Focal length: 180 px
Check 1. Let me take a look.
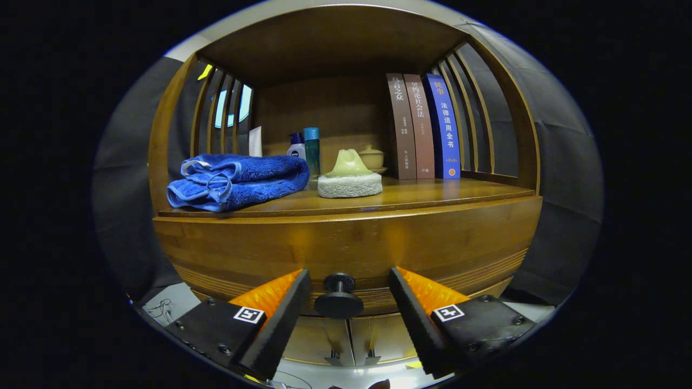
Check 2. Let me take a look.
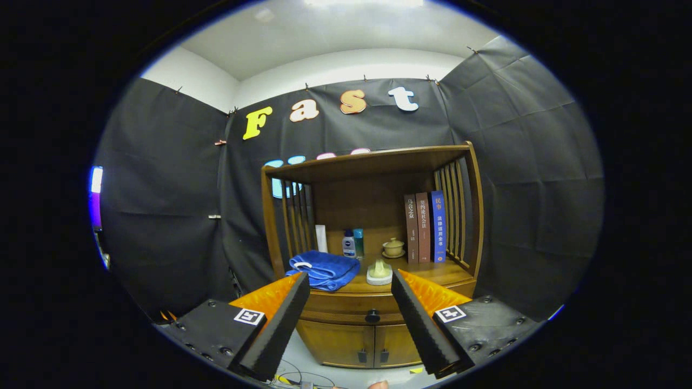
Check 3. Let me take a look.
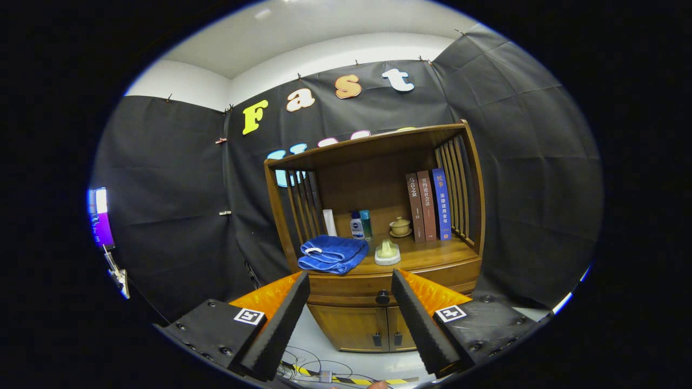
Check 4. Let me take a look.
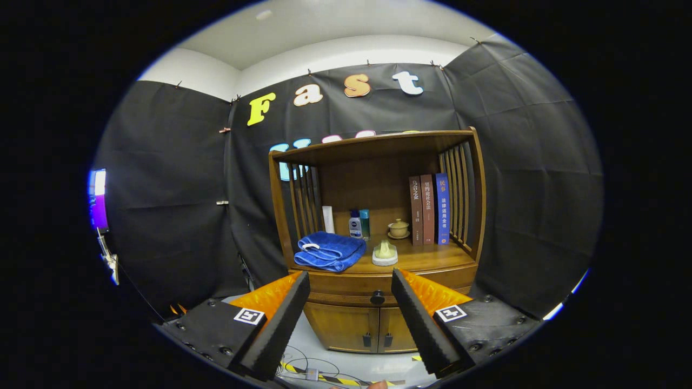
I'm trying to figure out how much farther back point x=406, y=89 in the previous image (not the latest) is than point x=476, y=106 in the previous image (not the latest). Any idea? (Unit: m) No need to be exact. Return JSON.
{"result_m": 0.27}
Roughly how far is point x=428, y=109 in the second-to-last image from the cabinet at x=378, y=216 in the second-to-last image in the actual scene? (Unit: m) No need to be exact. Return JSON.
{"result_m": 0.93}
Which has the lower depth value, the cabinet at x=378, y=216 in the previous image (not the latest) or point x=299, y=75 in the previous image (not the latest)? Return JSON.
{"result": "cabinet at x=378, y=216 in the previous image (not the latest)"}
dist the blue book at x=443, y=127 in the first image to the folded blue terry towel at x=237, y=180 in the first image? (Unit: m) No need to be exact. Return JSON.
{"result_m": 0.35}
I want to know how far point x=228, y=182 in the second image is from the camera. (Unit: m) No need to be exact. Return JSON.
{"result_m": 1.15}
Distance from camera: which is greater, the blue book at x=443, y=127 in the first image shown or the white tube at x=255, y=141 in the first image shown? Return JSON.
{"result": "white tube"}
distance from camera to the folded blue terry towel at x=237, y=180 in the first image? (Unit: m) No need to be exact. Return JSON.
{"result_m": 0.16}
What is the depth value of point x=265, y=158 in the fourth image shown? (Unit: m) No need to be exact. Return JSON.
{"result_m": 1.16}
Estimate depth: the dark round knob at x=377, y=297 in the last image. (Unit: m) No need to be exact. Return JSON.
{"result_m": 0.40}
